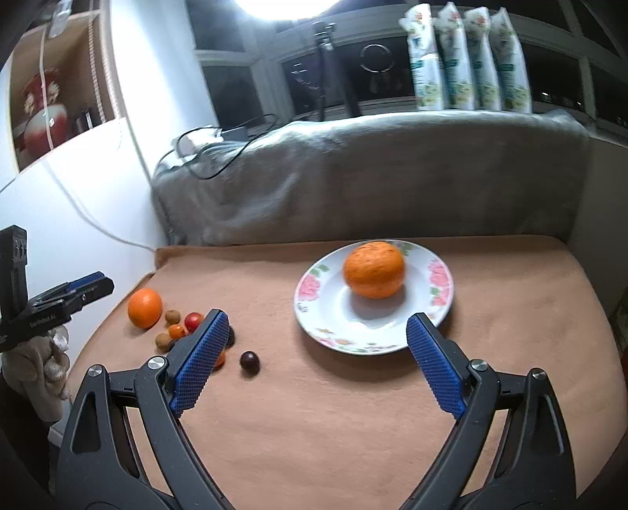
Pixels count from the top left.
Would a 5 in slot accommodate the orange at [373, 271] widthwise? Reply YES or NO.
Answer: YES.
Quick check: how far is the white flowered plate at [343, 321] from the orange at [373, 271]? Roughly is fine.
Answer: 3 in.
